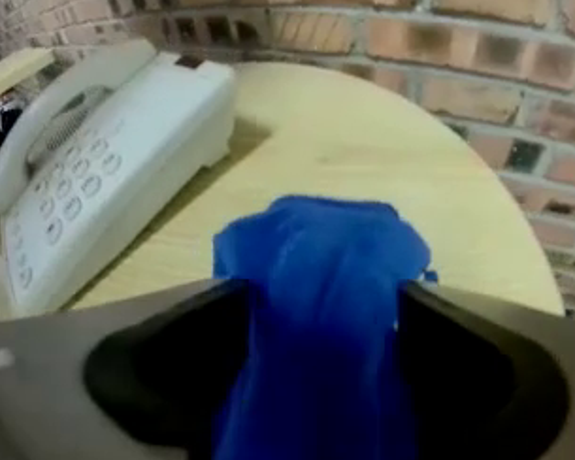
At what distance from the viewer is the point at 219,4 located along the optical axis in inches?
12.18

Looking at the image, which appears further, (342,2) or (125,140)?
(342,2)

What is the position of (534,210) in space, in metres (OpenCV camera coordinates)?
(0.344, -0.006, 0.321)

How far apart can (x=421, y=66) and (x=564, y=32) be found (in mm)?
154

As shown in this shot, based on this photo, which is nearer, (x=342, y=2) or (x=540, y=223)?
(x=342, y=2)

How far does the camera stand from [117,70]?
0.206m

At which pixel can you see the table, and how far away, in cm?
[355, 153], 21.1 cm

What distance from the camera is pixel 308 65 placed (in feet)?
1.061

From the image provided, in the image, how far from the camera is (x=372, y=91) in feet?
0.840

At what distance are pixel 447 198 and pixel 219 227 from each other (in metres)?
0.154

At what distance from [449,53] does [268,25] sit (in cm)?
23.0

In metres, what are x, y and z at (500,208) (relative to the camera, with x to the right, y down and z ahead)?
(0.137, -0.007, 0.157)

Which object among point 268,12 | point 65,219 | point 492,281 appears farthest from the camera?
point 268,12

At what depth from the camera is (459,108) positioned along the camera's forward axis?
269 millimetres

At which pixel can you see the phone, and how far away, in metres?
[98, 161], 0.175 metres

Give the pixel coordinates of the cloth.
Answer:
(317,357)

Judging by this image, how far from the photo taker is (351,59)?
287 mm

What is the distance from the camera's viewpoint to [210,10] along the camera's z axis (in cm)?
32.4

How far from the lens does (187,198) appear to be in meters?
0.213

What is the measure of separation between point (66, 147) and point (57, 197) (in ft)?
0.170
